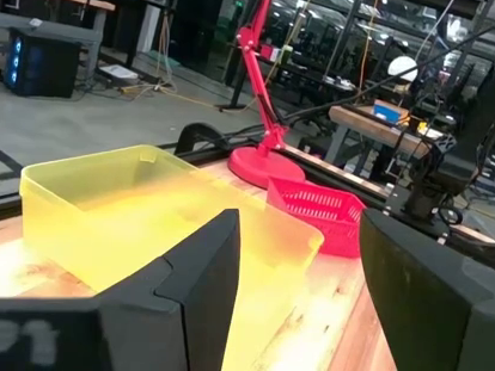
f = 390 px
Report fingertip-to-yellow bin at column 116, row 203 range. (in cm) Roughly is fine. 39 centimeters
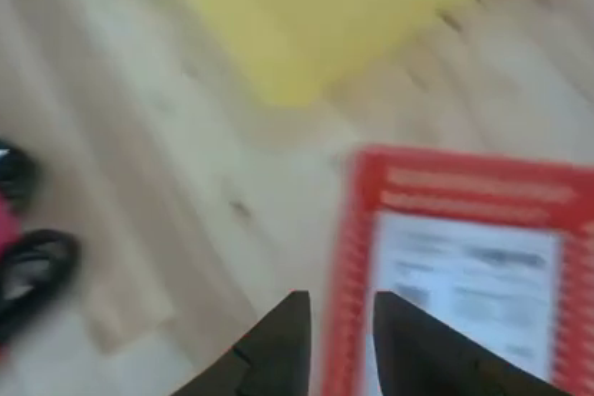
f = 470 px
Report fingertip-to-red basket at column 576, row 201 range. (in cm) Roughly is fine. 14 centimeters
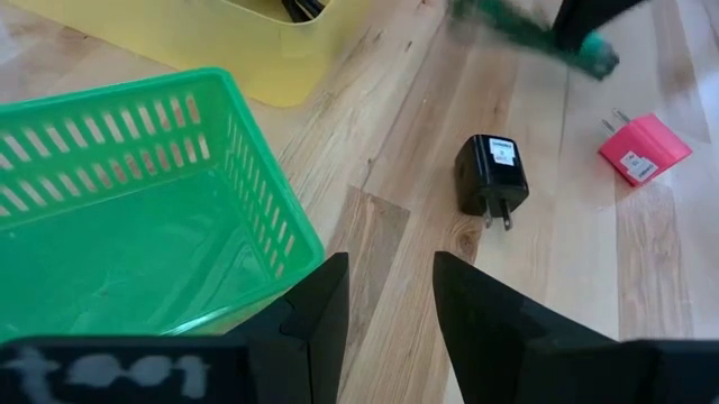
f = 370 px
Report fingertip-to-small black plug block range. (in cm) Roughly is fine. 11 centimeters
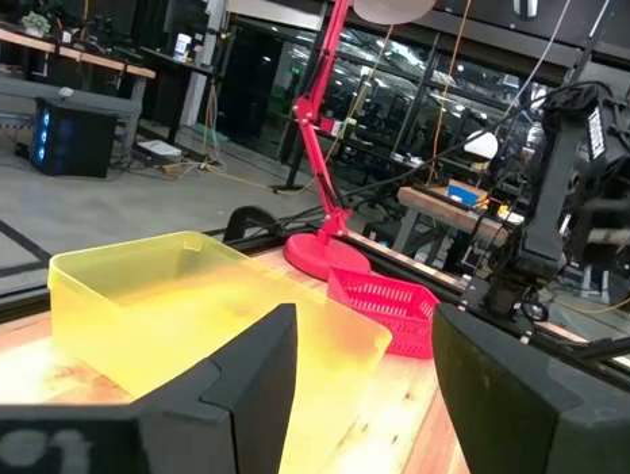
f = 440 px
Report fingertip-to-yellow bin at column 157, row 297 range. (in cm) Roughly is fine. 39 centimeters
